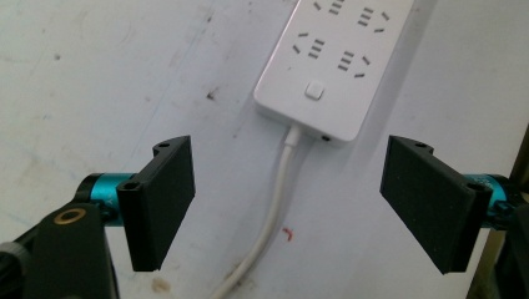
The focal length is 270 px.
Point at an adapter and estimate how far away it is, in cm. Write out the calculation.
Location: (320, 79)
Edge pixels: (283, 32), (381, 76)
Size in pixels = sqrt((381 - 283)^2 + (76 - 32)^2) = 107 px
Physical size: about 8.5 cm
Distance = focal length * physical size / size in pixels = 270 * 8.5 / 107 = 21.4 cm
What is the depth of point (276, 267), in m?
0.218
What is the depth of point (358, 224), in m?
0.221
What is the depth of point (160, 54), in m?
0.251
